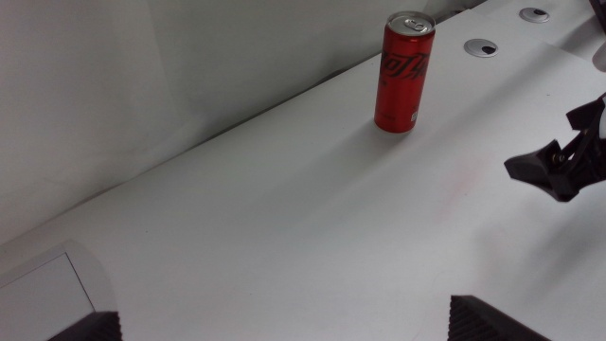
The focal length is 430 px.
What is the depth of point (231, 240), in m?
0.45
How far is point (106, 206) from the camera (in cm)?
48.7
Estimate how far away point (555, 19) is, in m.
0.72
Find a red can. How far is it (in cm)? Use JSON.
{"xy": [411, 25], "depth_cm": 45.6}
